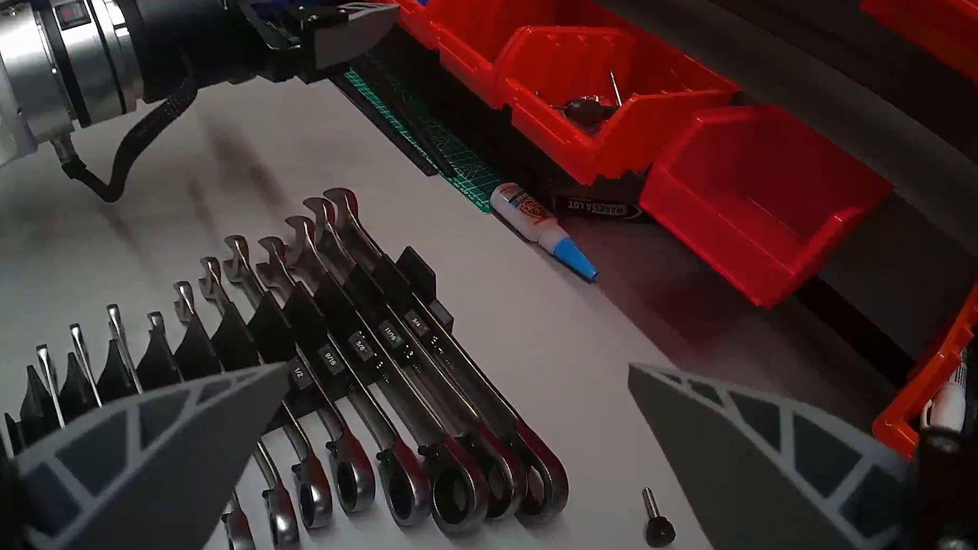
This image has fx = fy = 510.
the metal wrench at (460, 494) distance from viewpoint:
23.3 centimeters
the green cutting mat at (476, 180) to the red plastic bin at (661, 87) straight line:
17.8 centimeters
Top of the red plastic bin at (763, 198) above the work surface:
15.5 centimeters
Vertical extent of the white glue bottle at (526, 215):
2.3 centimeters
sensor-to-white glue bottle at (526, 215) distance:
41.2 centimeters
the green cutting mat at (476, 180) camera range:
46.7 centimeters
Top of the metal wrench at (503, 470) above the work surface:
3.1 centimeters
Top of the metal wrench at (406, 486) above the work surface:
3.4 centimeters
